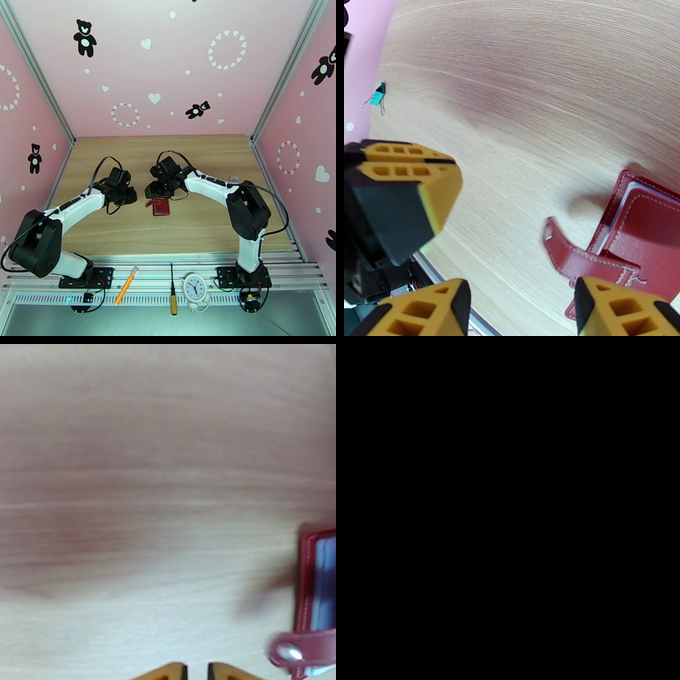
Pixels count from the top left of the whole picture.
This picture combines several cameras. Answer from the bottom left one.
deeper of the spot at column 274, row 643 and the spot at column 256, row 625: the spot at column 256, row 625
line length the spot at column 302, row 486 to the spot at column 43, row 463: 14 centimeters
the spot at column 302, row 486 distance from lens: 16 centimeters
the spot at column 43, row 463 camera distance: 12 centimeters
3D distance between the spot at column 18, row 615 and the spot at column 256, row 625: 13 centimeters
distance the spot at column 274, row 643 to the spot at column 98, row 558: 10 centimeters
the spot at column 98, row 558 depth: 13 centimeters
camera range to the spot at column 16, row 525: 12 centimeters
